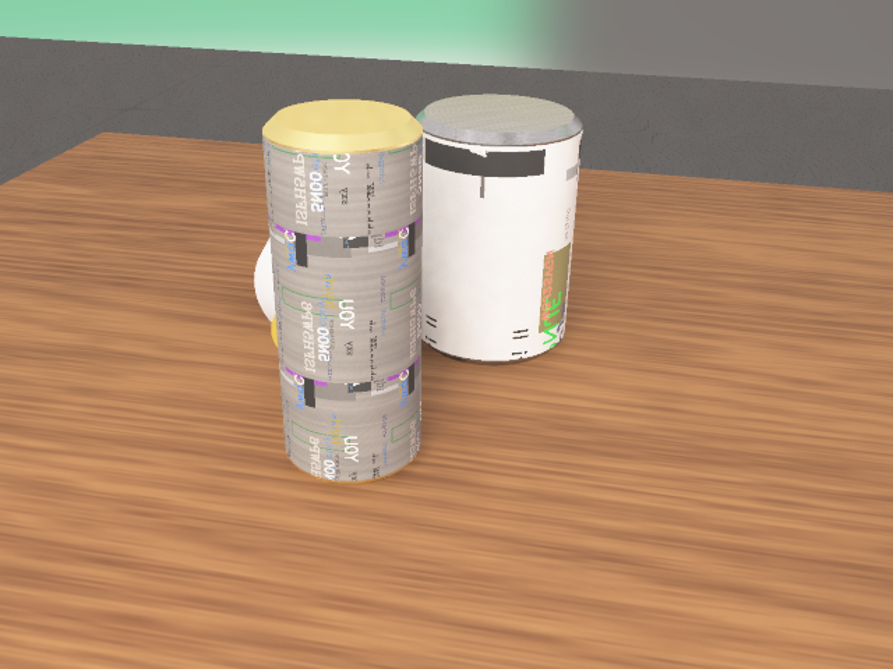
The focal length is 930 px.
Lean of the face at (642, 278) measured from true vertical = 90 degrees
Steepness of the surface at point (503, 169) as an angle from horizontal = 90 degrees
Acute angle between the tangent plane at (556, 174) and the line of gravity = 0 degrees
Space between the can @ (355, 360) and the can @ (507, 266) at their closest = 5.5 cm
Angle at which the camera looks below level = 28 degrees
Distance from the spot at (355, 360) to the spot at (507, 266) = 11.0 cm
